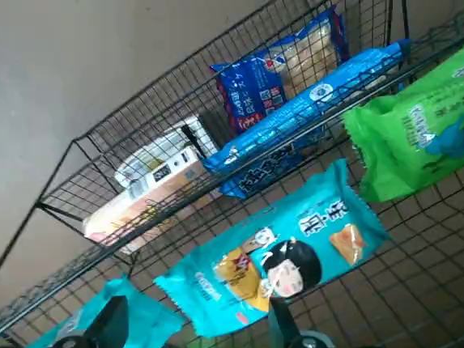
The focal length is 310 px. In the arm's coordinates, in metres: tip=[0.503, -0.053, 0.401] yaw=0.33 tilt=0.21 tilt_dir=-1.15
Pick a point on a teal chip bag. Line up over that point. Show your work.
Teal chip bag: at (316, 234)
Going straight down, the gripper lands at: (200, 290)
Error right in the image: about 0.059 m
Error up in the image: about 0.031 m
Image right, in the arm's axes = (cos(yaw), sin(yaw)) = (cos(0.33), sin(0.33)) = (0.946, 0.324)
Image up, in the arm's axes = (-sin(yaw), cos(yaw)) = (-0.324, 0.946)
Move = error right * image right + error up * image up = 0.059 * (0.946, 0.324) + 0.031 * (-0.324, 0.946) = (0.046, 0.048) m
Goal = tip + move = (0.503, -0.053) + (0.046, 0.048) = (0.549, -0.005) m
Length of the move = sqrt(0.046^2 + 0.048^2) = 0.066 m
Lined up before moving (within 0.02 m)? 0.066 >= 0.02, so no
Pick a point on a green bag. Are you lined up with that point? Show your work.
Green bag: at (413, 137)
Going straight down, the gripper lands at: (200, 290)
Error right in the image: about 0.096 m
Error up in the image: about 0.080 m
Image right, in the arm's axes = (cos(yaw), sin(yaw)) = (cos(0.33), sin(0.33)) = (0.946, 0.324)
Image up, in the arm's axes = (-sin(yaw), cos(yaw)) = (-0.324, 0.946)
Move = error right * image right + error up * image up = 0.096 * (0.946, 0.324) + 0.080 * (-0.324, 0.946) = (0.065, 0.107) m
Goal = tip + move = (0.503, -0.053) + (0.065, 0.107) = (0.568, 0.054) m
Length of the move = sqrt(0.065^2 + 0.107^2) = 0.125 m
Lined up (within 0.02 m)? 0.125 >= 0.02, so no
